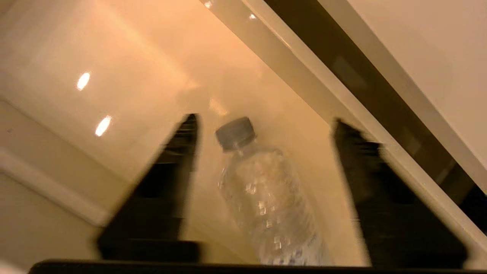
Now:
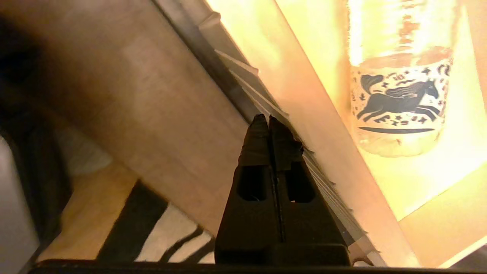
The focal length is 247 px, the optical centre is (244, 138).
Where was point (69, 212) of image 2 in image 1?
out of view
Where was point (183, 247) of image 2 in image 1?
out of view
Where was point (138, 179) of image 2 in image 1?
out of view
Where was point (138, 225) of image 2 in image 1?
out of view
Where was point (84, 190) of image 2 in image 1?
out of view
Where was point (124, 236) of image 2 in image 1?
out of view
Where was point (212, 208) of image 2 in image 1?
out of view
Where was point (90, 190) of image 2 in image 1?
out of view
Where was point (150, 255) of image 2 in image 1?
out of view
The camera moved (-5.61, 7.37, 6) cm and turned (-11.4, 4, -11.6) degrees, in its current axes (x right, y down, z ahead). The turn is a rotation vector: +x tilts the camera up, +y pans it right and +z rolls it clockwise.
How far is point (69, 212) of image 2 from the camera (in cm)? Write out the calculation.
Match in image 1: out of view, so can't triangulate
Depth by eye ≈ 52.9 cm
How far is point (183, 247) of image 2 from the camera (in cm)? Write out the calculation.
Match in image 1: out of view, so can't triangulate
Depth by eye ≈ 62.4 cm
